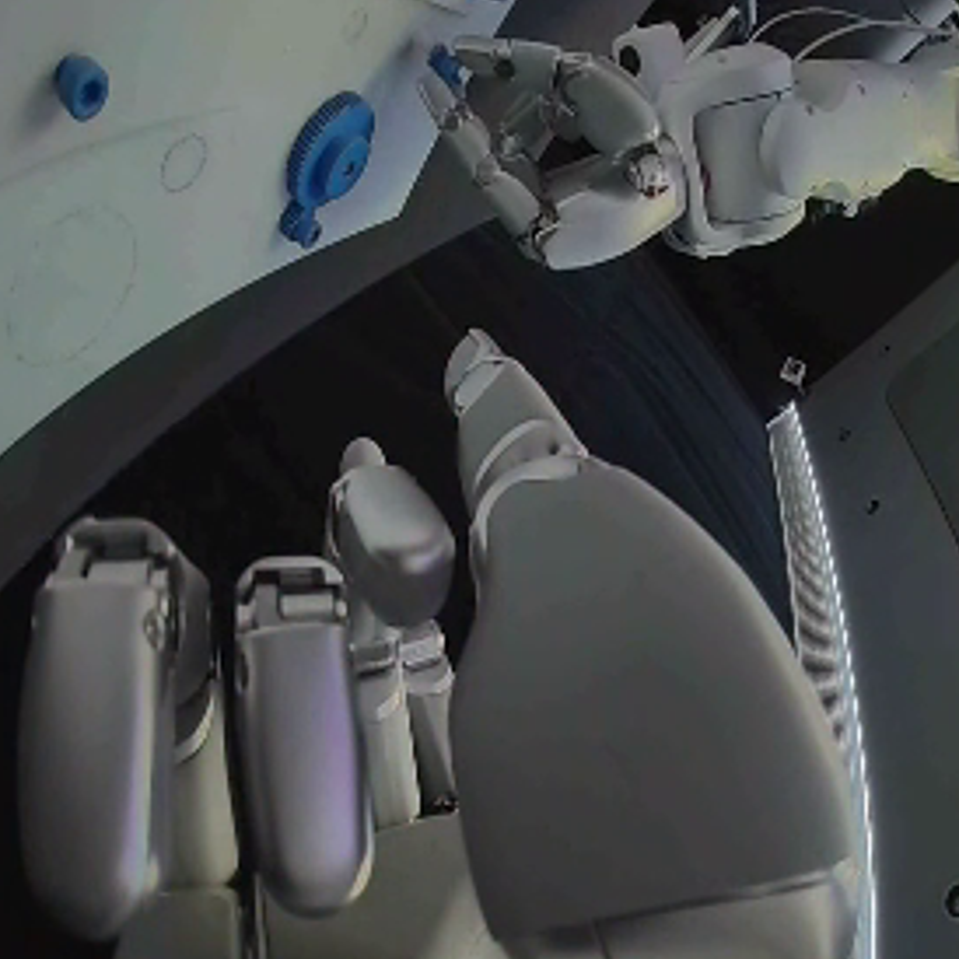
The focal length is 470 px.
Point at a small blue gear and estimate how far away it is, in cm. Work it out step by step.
Pixel: (334, 148)
Edges: (284, 231), (363, 99)
Span in pixels = sqrt((363 - 284)^2 + (231 - 99)^2) = 154 px
Actual span: about 7.8 cm
Depth = focal length * actual span / span in pixels = 470 * 7.8 / 154 = 23.8 cm
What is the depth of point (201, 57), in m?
0.120
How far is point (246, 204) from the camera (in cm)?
20.8
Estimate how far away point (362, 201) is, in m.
0.321
